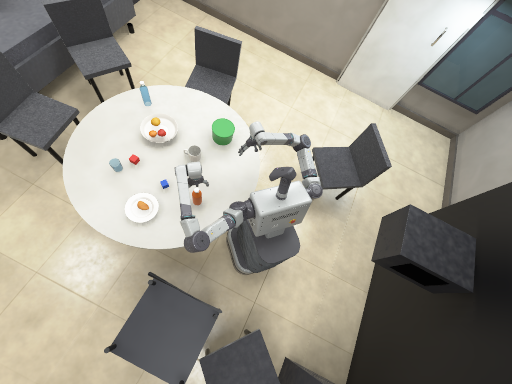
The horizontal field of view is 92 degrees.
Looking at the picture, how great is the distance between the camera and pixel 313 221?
2.791m

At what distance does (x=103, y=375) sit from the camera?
1.942 meters

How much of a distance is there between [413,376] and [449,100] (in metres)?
3.250

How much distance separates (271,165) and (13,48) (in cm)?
264.2

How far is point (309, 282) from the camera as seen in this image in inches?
99.24

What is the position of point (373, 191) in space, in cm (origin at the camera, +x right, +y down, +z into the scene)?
(146.2, -0.6, 310.5)

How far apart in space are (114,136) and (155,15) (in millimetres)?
2698

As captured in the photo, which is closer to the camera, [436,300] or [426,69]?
[436,300]

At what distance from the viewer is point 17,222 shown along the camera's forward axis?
2.236 meters

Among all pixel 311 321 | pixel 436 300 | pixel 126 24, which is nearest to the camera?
pixel 436 300

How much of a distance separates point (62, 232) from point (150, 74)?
82.54 inches

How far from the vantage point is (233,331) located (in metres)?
2.225

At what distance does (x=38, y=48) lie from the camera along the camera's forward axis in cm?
240.9

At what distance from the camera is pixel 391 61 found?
316.6cm

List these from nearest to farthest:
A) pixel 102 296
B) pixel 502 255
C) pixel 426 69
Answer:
pixel 502 255
pixel 102 296
pixel 426 69

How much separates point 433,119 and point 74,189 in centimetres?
443.2

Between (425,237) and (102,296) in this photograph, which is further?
(102,296)

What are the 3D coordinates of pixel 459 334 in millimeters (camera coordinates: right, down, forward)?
(1238, 867, 1519)

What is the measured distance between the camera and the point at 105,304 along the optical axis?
2.123 meters

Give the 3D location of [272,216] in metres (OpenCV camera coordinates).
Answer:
(0.096, 0.143, 1.453)

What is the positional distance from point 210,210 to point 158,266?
3.037 feet

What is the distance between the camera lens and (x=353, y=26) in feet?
10.284
